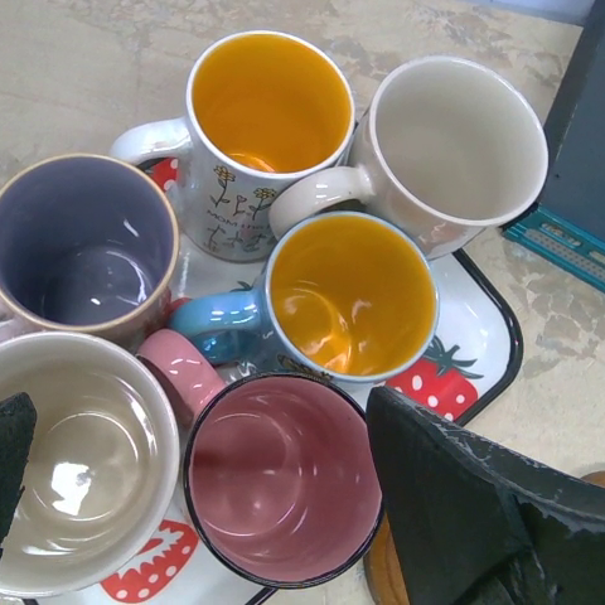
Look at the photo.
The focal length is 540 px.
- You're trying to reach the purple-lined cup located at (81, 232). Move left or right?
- left
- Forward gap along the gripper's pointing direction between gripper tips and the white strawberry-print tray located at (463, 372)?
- 5.4 in
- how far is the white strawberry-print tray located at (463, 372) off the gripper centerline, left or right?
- right by 6.6 in
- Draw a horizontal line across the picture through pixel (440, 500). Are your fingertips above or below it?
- above
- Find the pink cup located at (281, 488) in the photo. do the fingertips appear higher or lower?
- higher
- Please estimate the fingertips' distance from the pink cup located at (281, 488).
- 7.3 in
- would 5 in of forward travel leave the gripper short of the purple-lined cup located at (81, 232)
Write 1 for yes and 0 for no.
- 1
